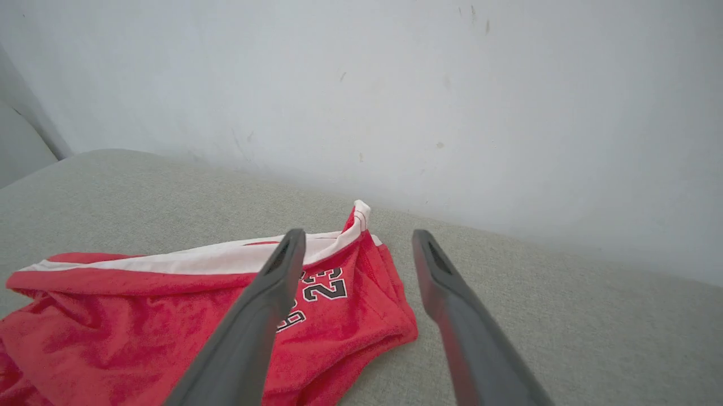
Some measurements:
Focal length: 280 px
[request] the shorts at (186, 316) further from lens than the surface at (236, 17)
[reply] no
[request] Range to the pale wall at (395, 84), in mm?
[reply] 373 millimeters
[request] how far between the shorts at (186, 316) and the pale wall at (395, 84)
Report lengths in mm.
[reply] 354 millimeters
[request] Let me know the depth of the surface at (238, 215). Report lengths in mm.
[reply] 339 millimeters
[request] Find which of the surface at (144, 123) and the surface at (528, 163) lies farther from the camera.
[reply] the surface at (144, 123)
[request] Please compute the straight-line distance between the surface at (238, 215) and the surface at (236, 17). Report lengths in mm.
[reply] 293 millimeters
